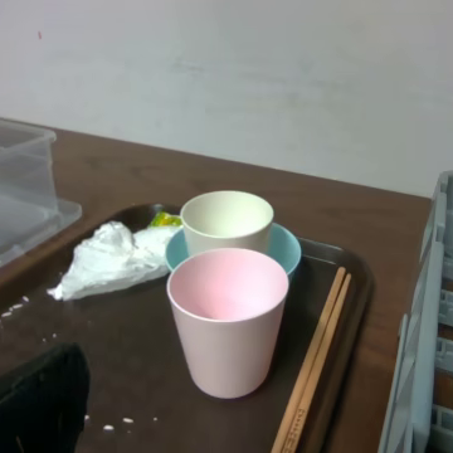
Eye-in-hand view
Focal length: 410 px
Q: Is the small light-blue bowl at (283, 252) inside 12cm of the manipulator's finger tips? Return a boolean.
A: False
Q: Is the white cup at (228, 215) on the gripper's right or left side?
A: Left
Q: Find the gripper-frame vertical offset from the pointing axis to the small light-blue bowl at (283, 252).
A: 10.7cm down
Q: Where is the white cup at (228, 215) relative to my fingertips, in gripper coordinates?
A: 4.8cm left / 7.0cm down / 25.6cm forward
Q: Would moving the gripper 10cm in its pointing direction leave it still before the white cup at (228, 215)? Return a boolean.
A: True
